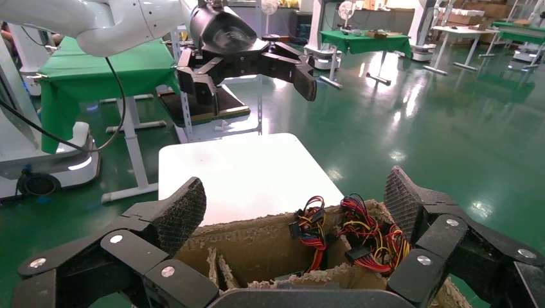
### Give me the direct distance from the surface at (322,71) to the surface at (394,110). (in feet) Answer in JSON.
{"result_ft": 5.1}

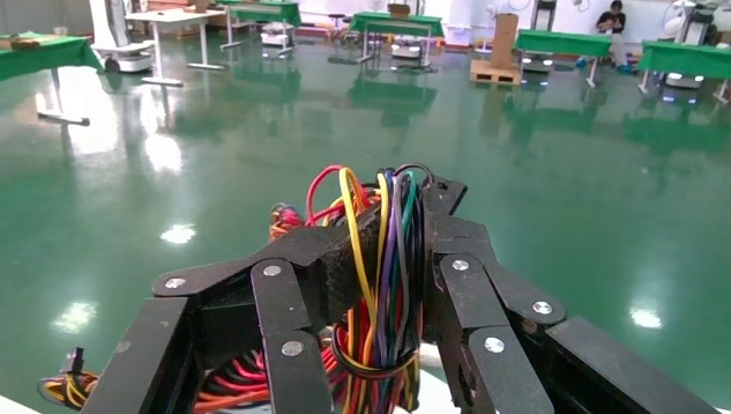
### Give me the direct distance from the surface at (569,233) to the surface at (676,375). (in feet) Answer in JSON.
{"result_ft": 3.6}

